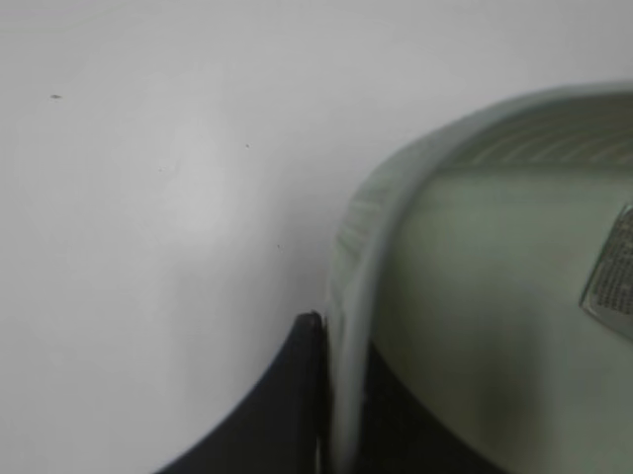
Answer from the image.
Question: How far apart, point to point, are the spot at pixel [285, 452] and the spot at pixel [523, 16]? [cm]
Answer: 25.4

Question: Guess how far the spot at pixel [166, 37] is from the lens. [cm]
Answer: 22.7

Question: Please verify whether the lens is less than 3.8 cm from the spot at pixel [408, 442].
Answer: No.

